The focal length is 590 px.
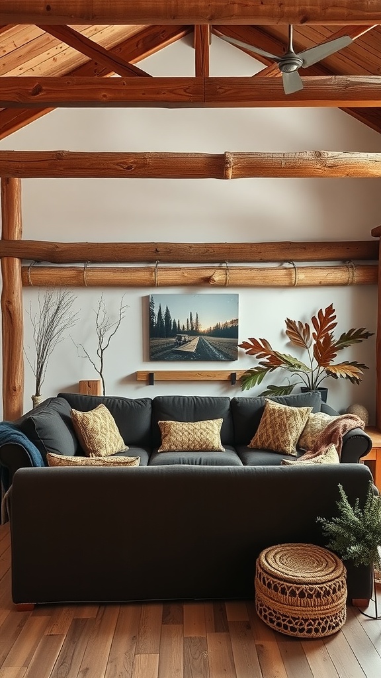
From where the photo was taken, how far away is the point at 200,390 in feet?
20.9

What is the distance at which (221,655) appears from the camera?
2730 millimetres

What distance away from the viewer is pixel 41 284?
6160mm

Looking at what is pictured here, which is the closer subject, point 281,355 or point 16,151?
point 16,151

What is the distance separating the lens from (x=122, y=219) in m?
6.29

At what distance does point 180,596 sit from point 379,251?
13.6 feet

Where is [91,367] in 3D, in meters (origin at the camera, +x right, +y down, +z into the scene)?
(-1.06, 0.30, 6.32)

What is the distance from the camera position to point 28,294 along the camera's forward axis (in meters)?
6.27

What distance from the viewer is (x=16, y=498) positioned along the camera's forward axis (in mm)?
3127

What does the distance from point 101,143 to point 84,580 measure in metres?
4.58

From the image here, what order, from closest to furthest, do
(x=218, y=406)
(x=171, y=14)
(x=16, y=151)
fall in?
1. (x=171, y=14)
2. (x=16, y=151)
3. (x=218, y=406)

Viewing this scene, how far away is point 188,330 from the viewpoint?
6285mm

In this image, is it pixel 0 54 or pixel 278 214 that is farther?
pixel 278 214

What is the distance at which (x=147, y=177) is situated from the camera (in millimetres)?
4613

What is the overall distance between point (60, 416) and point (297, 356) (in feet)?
8.89

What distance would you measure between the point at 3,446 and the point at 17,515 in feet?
2.36

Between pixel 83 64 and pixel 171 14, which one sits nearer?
pixel 171 14

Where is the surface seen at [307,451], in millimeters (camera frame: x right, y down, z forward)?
(930, 899, 4711)

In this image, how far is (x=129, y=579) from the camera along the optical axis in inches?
125

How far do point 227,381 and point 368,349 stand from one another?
5.10 ft

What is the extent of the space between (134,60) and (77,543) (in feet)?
16.3

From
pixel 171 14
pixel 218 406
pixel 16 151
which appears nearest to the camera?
pixel 171 14

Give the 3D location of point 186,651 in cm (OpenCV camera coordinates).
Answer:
(-2, 146, 276)
